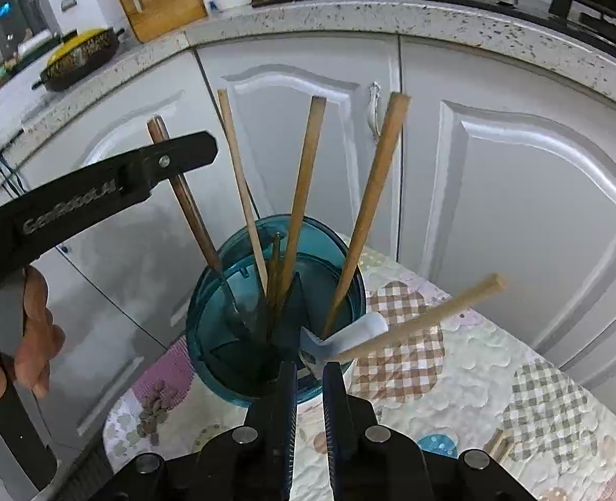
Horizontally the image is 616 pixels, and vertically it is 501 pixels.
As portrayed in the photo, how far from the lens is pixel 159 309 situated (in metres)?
0.77

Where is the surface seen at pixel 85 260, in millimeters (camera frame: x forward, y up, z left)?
(546, -6, 462)

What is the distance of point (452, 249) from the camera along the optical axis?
52.2 cm

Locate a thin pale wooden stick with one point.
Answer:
(240, 183)

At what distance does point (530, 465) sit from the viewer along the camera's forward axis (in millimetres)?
180

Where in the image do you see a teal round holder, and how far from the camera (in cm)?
[206, 339], 20.4 cm

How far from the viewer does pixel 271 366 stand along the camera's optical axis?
0.21 metres

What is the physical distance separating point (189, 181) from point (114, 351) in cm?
46.8

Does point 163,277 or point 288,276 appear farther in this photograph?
point 163,277

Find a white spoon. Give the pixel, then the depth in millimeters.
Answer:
(356,334), 144 millimeters

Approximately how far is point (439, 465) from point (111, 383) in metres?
0.90

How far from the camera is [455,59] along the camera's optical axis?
29.5cm

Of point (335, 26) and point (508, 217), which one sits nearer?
point (335, 26)

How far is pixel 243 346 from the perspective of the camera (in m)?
0.22

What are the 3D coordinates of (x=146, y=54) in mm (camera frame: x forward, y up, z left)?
(455, 377, 293)

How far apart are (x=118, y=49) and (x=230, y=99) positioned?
470mm

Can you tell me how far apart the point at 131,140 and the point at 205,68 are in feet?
0.71

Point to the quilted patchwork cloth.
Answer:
(483, 391)

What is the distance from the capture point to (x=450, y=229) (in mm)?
495

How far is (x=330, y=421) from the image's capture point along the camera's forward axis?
8.1 cm

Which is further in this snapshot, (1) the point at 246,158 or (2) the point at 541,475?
(1) the point at 246,158
